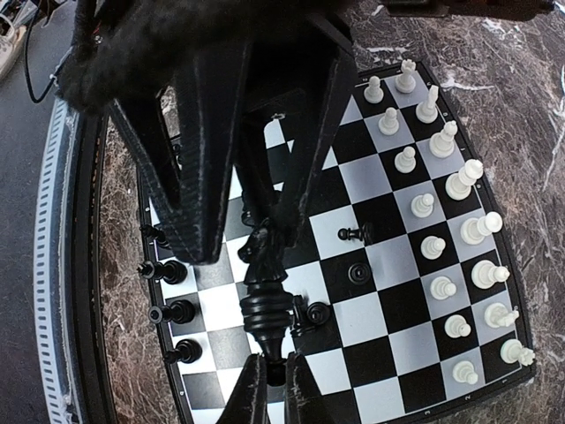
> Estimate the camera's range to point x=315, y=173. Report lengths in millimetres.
About 104 mm.
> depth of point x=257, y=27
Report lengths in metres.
About 0.070 m.
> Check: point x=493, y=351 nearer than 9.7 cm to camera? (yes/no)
No.
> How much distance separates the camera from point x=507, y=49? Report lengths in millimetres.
About 221 mm.
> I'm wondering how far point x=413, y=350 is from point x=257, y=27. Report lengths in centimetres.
About 20.4 cm.
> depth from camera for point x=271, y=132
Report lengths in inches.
About 9.4 in.
